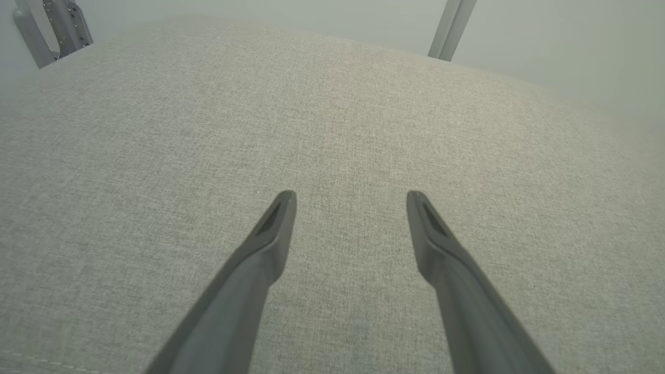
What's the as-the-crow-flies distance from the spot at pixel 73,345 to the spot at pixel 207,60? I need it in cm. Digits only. 27.2
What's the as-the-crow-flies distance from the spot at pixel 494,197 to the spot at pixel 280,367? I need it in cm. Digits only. 18.8
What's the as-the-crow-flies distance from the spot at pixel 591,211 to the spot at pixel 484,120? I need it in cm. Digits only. 12.7
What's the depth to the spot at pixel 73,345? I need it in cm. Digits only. 12.7
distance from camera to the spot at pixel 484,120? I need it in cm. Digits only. 28.1
